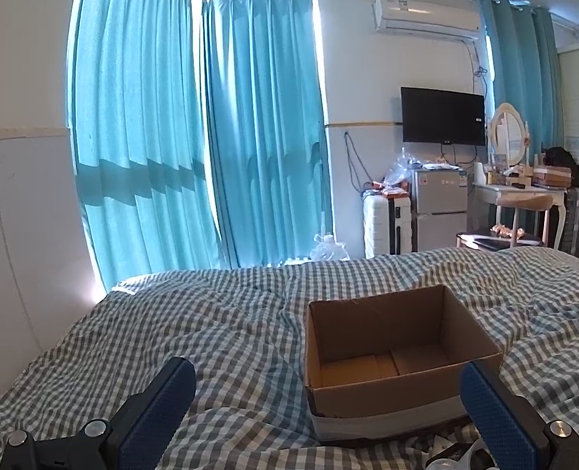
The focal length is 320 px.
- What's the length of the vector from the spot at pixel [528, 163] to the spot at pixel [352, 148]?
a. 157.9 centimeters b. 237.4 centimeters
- a.
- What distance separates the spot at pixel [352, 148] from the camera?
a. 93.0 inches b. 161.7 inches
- a.
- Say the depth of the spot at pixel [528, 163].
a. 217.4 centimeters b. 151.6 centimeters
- a.
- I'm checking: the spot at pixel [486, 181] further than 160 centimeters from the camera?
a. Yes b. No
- a.
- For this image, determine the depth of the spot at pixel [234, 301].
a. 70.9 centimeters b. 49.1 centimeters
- a.
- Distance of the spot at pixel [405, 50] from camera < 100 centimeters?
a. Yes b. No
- b.
